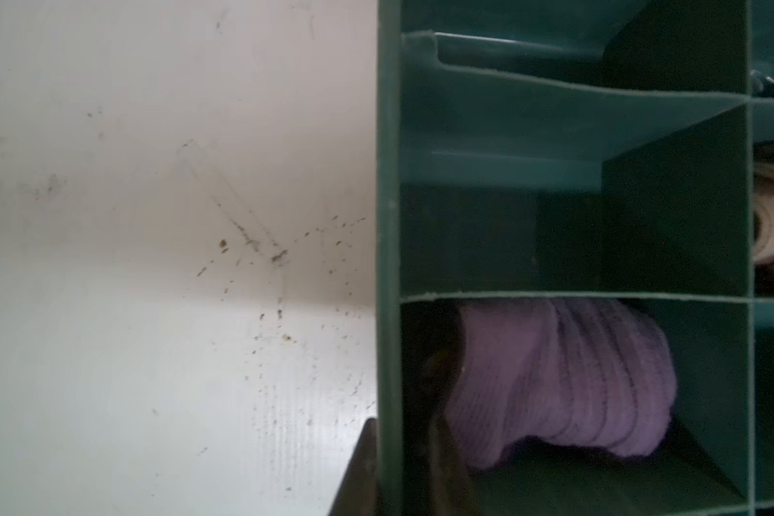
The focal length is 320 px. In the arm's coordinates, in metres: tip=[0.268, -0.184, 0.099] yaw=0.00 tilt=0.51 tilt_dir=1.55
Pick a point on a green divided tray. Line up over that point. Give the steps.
Green divided tray: at (573, 116)
Going straight down, the gripper lands at: (404, 440)
Error right in the picture ≈ 0.065 m
Error up in the picture ≈ 0.100 m
Picture right, in the arm's axes = (cos(yaw), sin(yaw)) = (cos(0.00), sin(0.00)) = (1.000, 0.000)
Picture up, in the arm's axes = (-sin(yaw), cos(yaw)) = (0.000, 1.000)
Move = error right * picture right + error up * picture up = 0.065 * (1.000, 0.000) + 0.100 * (0.000, 1.000) = (0.065, 0.100) m
Target = tip + move = (0.268, -0.184) + (0.065, 0.100) = (0.333, -0.084) m
Length of the move = sqrt(0.065^2 + 0.100^2) = 0.119 m
Lined up to begin with (within 0.02 m)? 0.119 >= 0.02, so no
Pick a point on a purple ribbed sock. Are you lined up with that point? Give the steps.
Purple ribbed sock: at (567, 377)
Going straight down, the gripper lands at: (404, 440)
Error right in the picture ≈ 0.050 m
Error up in the picture ≈ 0.014 m
Picture right, in the arm's axes = (cos(yaw), sin(yaw)) = (cos(0.00), sin(0.00)) = (1.000, 0.000)
Picture up, in the arm's axes = (-sin(yaw), cos(yaw)) = (0.000, 1.000)
Move = error right * picture right + error up * picture up = 0.050 * (1.000, 0.000) + 0.014 * (0.000, 1.000) = (0.050, 0.014) m
Target = tip + move = (0.268, -0.184) + (0.050, 0.014) = (0.318, -0.170) m
Length of the move = sqrt(0.050^2 + 0.014^2) = 0.052 m
Lined up (within 0.02 m)? 0.052 >= 0.02, so no
